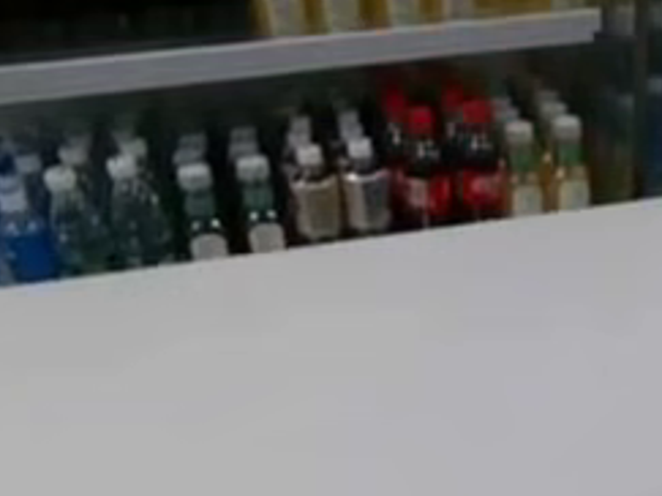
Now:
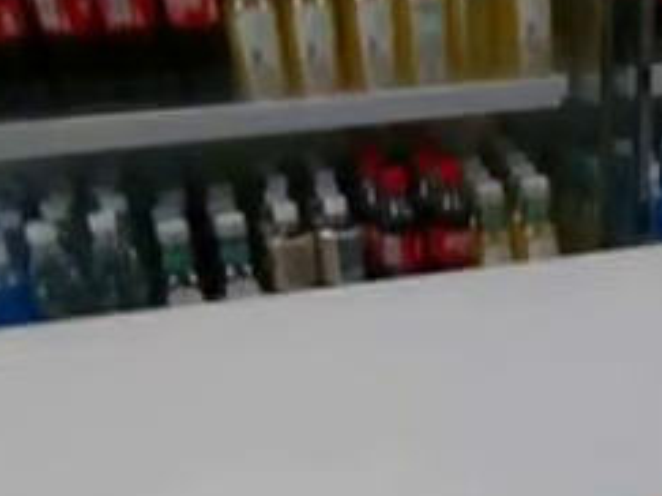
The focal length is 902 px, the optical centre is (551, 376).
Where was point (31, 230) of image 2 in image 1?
[50, 175]
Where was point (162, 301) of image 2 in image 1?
[184, 249]
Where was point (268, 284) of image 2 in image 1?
[292, 230]
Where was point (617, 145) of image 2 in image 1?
[651, 82]
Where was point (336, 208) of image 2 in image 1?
[360, 150]
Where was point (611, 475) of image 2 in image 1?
out of view
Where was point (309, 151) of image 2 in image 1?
[332, 90]
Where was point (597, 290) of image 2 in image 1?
[645, 241]
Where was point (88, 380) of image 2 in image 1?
[102, 342]
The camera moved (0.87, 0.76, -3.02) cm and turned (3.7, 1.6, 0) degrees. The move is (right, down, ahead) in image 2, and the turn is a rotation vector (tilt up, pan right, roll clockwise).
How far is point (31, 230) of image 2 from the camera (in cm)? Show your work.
Same point in image 1: (50, 175)
Lens distortion: small
With the camera's turn undone = (50, 175) rotated by (-3.7, -1.6, 0) degrees = (23, 233)
Disparity in x = 23 − 31 = -8 px, too small to triangulate
Depth ≈ 111.4 cm
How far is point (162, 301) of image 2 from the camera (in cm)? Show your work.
Same point in image 1: (184, 249)
Lens distortion: small
With the camera's turn undone = (184, 249) rotated by (-3.7, -1.6, 0) degrees = (157, 307)
Disparity in y = 307 − 301 = 6 px, too small to triangulate
Depth ≈ 120.9 cm
